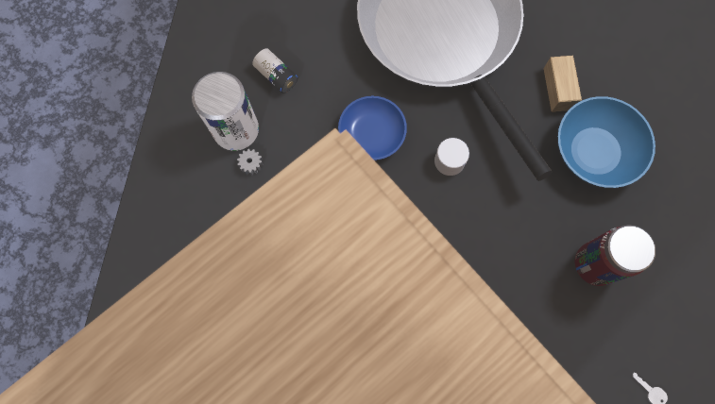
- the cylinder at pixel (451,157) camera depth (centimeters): 84.6
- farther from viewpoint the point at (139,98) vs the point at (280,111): point at (139,98)
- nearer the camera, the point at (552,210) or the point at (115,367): point at (115,367)
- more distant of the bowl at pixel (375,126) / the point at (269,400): bowl at pixel (375,126)
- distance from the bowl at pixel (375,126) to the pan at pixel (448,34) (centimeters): 18.3
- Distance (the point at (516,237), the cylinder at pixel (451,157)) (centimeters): 14.2
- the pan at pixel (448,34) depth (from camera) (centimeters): 93.0
